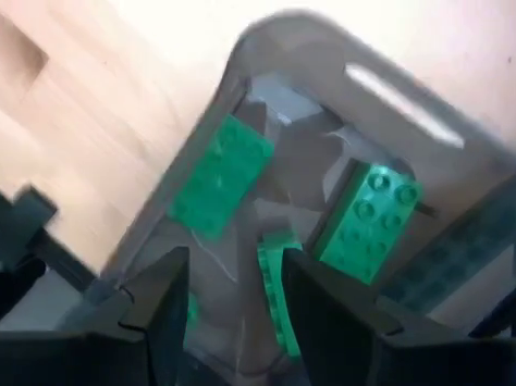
Is the grey bin @ column 368, row 131 rightward of where the gripper currently is? True or false? -> true
What's the forward offset of the grey bin @ column 368, row 131 from the fingertips along the tool axis? Report lengths in cm. -> roughly 10.8 centimetres
